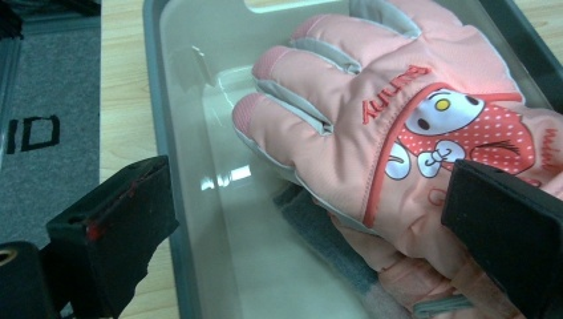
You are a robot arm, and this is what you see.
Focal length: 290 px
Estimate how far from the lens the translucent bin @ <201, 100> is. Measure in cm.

22.4 centimetres.

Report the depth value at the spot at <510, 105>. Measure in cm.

10.7 centimetres.

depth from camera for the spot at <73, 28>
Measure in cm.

113.8 centimetres.

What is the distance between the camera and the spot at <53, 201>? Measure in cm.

88.9 centimetres.

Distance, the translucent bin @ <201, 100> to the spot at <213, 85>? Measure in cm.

1.7 centimetres.

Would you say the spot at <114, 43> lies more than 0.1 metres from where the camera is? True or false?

True.

